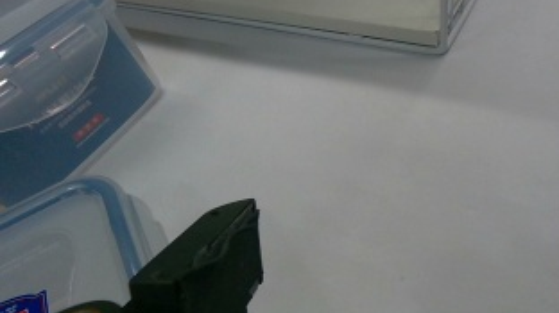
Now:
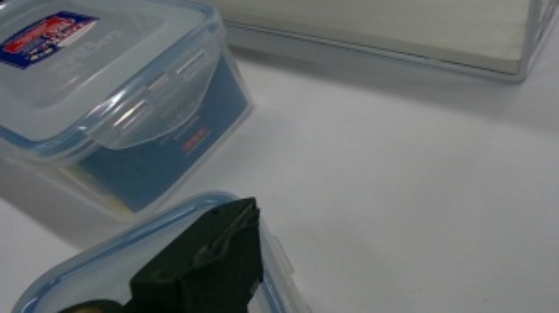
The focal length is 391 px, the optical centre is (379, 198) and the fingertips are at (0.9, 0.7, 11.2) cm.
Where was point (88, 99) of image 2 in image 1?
out of view
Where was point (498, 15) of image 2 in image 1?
out of view
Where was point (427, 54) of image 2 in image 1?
[345, 30]
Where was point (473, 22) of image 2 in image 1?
out of view
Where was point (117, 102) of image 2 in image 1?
out of view
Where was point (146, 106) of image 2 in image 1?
[10, 86]
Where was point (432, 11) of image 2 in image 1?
out of view
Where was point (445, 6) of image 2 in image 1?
out of view
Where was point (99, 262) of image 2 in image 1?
out of view
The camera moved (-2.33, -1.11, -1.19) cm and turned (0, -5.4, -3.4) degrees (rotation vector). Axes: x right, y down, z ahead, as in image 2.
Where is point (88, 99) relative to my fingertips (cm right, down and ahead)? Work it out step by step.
In image 1: out of view, so can't triangulate
Depth by eye ≈ 18.7 cm
Right of the camera = (x − centre x) × depth ÷ focal length = (88 − 379) × 18.7 ÷ 391 = -13.9 cm
Down from the camera = (y − centre y) × depth ÷ focal length = (99 − 198) × 18.7 ÷ 391 = -4.7 cm
From the fingertips = (right, down, depth) − fingertips = (-13.9, -4.7, 18.7) − (0.9, 0.7, 11.2) = (-14.8, -5.4, 7.5) cm
If I closed now, would that point be between the fingertips? no
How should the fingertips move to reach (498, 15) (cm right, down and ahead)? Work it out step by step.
In image 1: out of view, so can't triangulate
Depth by eye ≈ 26.7 cm
Right of the camera = (x − centre x) × depth ÷ focal length = (498 − 379) × 26.7 ÷ 391 = 8.1 cm
Down from the camera = (y − centre y) × depth ÷ focal length = (15 − 198) × 26.7 ÷ 391 = -12.5 cm
From the fingertips = (right, down, depth) − fingertips = (8.1, -12.5, 26.7) − (0.9, 0.7, 11.2) = (7.2, -13.2, 15.5) cm
If I closed now, would that point be between the fingertips? no
